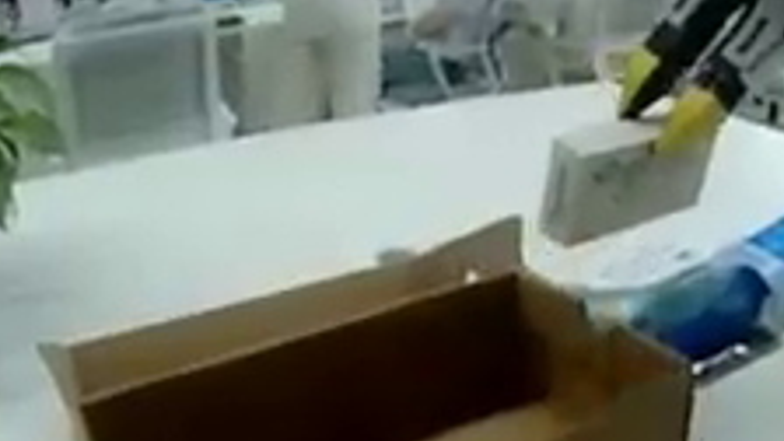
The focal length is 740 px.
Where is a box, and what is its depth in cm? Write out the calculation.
Pixel: (614, 180)
Endpoints: (609, 119), (640, 223)
Size in the image = √((640 - 609)² + (223 - 119)²) = 109 px
Actual size ≈ 6.5 cm
Depth = focal length · actual size / size in the image = 740 · 6.5 / 109 = 44.1 cm
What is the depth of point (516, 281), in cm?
47.8
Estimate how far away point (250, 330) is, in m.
0.538
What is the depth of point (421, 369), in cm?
45.5
